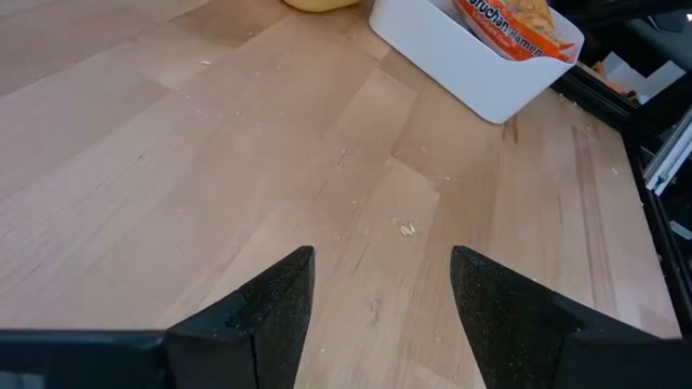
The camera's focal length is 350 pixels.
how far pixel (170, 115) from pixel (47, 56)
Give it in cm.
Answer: 7.4
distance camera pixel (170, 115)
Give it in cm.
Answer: 21.2
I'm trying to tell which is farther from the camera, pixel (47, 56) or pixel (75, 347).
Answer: pixel (47, 56)
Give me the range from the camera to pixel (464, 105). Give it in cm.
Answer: 36.0
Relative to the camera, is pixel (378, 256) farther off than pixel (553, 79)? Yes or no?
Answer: no
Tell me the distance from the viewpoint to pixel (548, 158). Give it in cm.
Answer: 37.0
